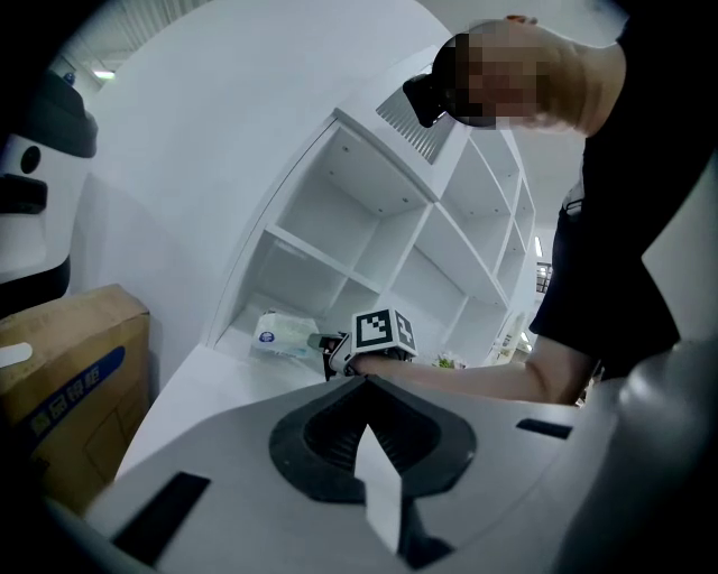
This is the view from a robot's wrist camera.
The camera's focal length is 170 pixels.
I need the actual distance from the pack at x=283, y=333 to the spot at x=309, y=355, not the on-screen one.
around 72 mm
